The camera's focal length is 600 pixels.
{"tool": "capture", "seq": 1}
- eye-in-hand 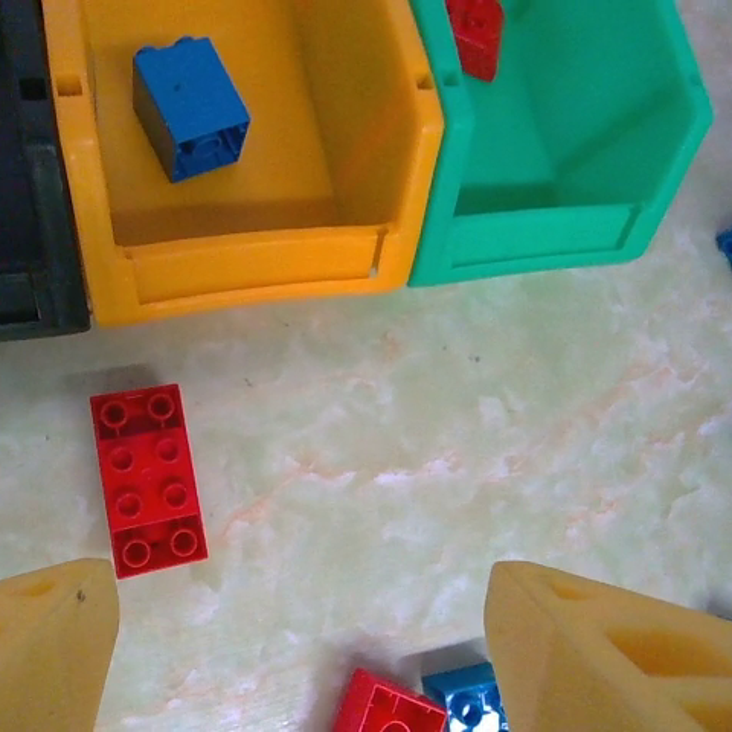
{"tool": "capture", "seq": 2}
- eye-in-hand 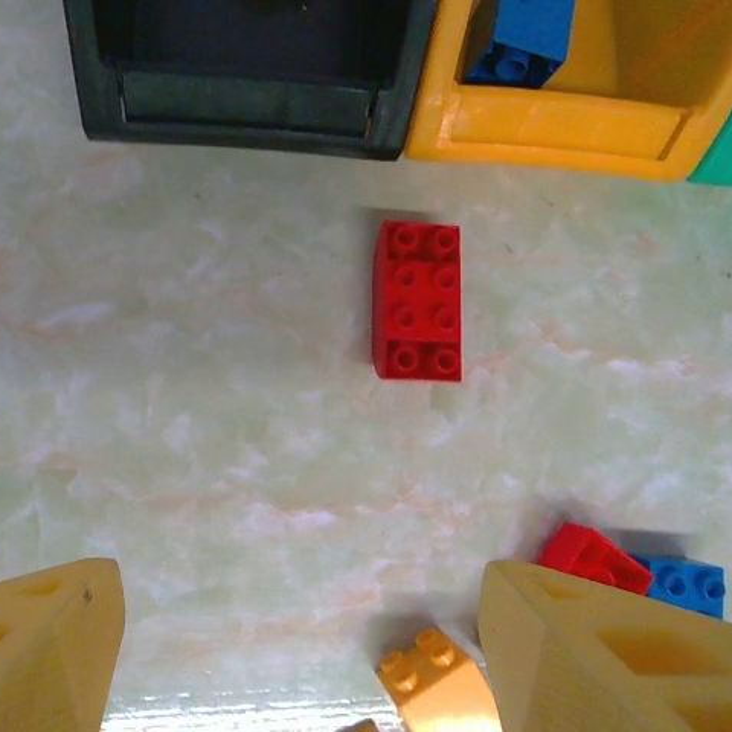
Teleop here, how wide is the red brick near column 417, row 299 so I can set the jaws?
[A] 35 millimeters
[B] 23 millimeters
A
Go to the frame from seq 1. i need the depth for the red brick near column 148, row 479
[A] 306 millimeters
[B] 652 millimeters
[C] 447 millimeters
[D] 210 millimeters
D
